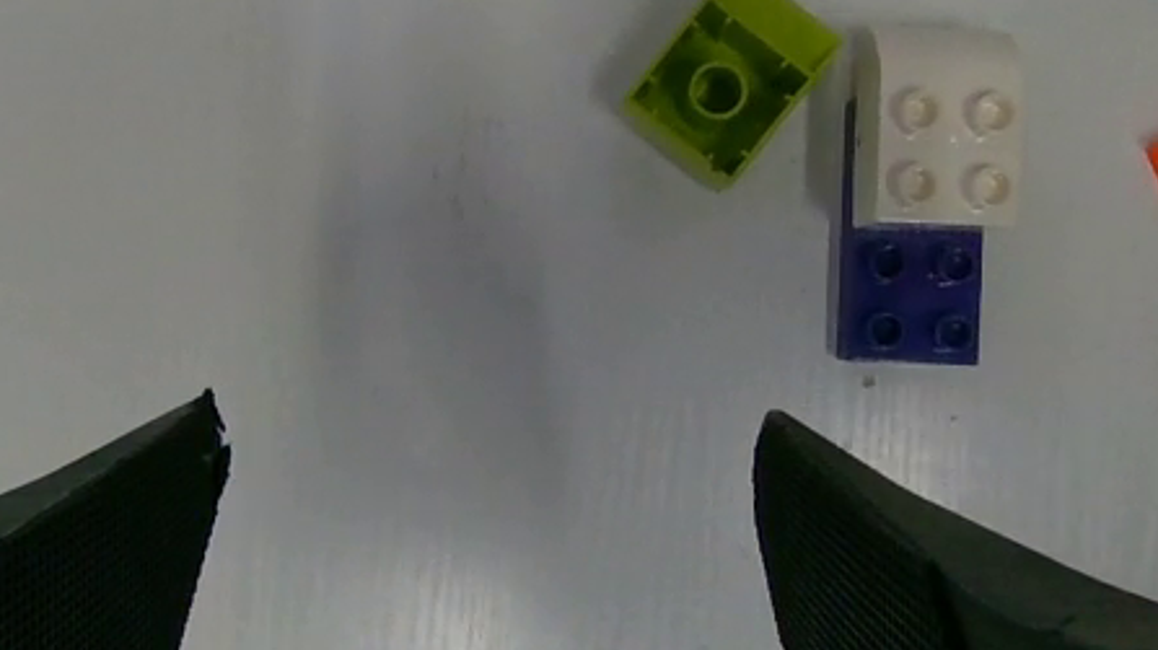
Input: I'm about to grab the green brick at pixel column 752, row 50. How wide is it?
Output: About 1.2in.
Input: How much does the green brick at pixel column 752, row 50 measure along its longest side?
Output: About 1.8in.
Input: Say the depth of the green brick at pixel column 752, row 50.
Output: About 9.0in.
